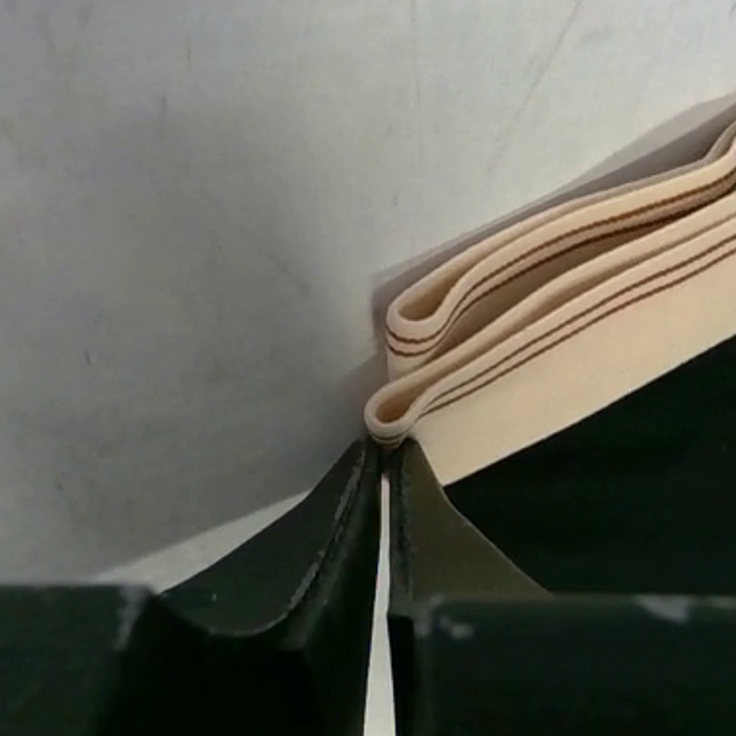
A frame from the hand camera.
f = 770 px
end effector tip to the black fabric at (733, 479) distance - 0.127 m.
Euclidean distance to the firmer beige elastic waistband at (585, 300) from fingertips - 0.047 m.
